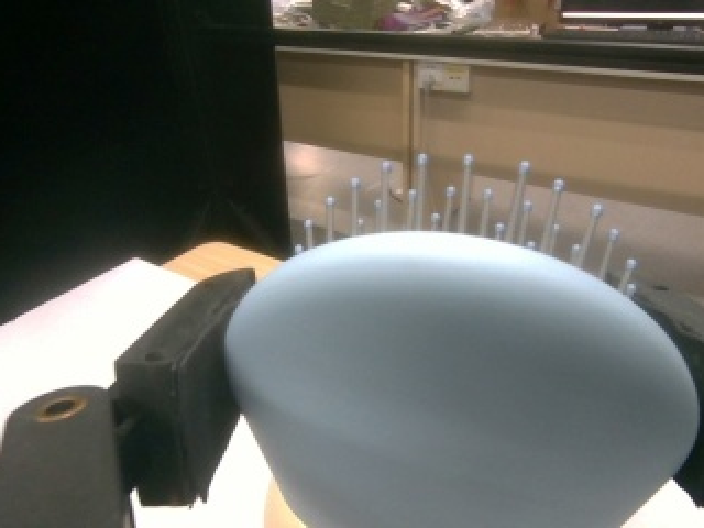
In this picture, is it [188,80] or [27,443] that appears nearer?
[27,443]

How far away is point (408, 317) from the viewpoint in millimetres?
64

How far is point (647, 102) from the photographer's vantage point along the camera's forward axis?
127.4 cm

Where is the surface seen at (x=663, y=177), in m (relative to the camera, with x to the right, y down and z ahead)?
(0.918, -0.256, 1.348)

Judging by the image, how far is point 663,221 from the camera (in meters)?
2.053

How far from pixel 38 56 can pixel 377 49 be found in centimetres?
71.9

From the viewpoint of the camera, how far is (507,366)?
0.063m

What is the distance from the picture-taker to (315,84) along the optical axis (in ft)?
6.034

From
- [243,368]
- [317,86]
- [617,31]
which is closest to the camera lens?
[243,368]

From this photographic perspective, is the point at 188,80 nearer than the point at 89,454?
No

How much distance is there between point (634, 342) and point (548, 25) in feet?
5.880

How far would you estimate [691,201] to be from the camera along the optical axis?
1337mm

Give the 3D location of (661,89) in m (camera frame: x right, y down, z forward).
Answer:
(0.841, -0.476, 1.242)

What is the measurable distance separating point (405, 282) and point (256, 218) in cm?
151.3

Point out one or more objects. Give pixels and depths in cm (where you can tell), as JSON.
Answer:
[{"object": "blue hairbrush", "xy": [460, 381], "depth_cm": 6.4}, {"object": "bristle pins", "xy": [467, 203]}]

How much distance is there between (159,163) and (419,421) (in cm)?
143.1

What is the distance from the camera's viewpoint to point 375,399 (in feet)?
0.223

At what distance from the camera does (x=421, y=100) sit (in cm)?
163.2
